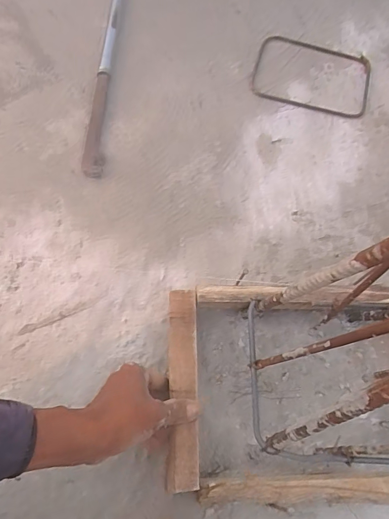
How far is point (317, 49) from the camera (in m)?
0.789
